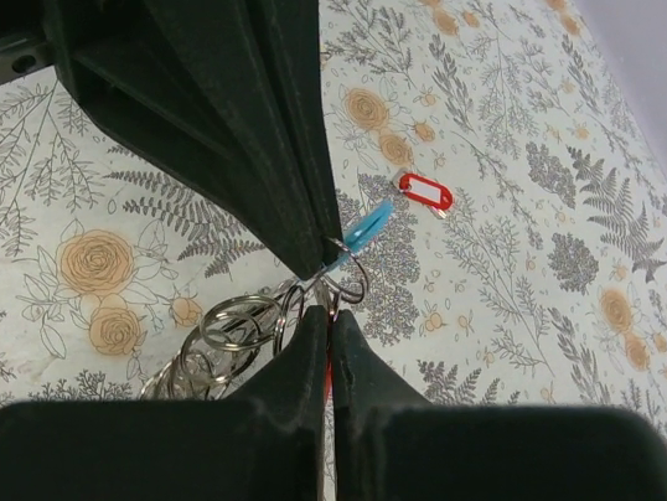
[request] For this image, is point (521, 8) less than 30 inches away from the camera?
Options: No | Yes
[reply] Yes
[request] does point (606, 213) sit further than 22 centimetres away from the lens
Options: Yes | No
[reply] Yes
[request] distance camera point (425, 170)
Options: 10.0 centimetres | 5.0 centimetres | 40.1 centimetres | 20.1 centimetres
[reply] 40.1 centimetres
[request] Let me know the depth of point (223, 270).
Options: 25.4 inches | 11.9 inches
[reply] 11.9 inches
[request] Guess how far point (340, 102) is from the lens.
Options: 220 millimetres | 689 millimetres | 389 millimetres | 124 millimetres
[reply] 389 millimetres
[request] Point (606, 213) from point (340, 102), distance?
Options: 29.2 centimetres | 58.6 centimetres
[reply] 29.2 centimetres
